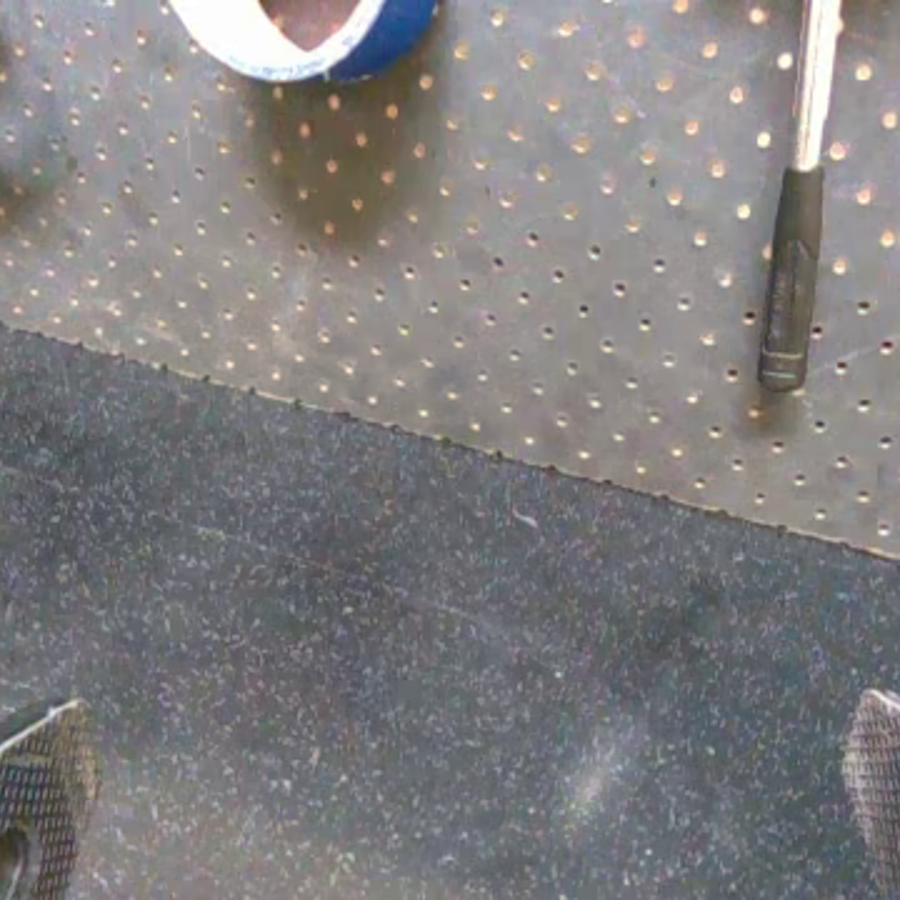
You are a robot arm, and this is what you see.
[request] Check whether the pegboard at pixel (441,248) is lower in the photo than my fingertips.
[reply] No.
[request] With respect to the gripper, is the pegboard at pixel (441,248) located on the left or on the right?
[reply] Left.
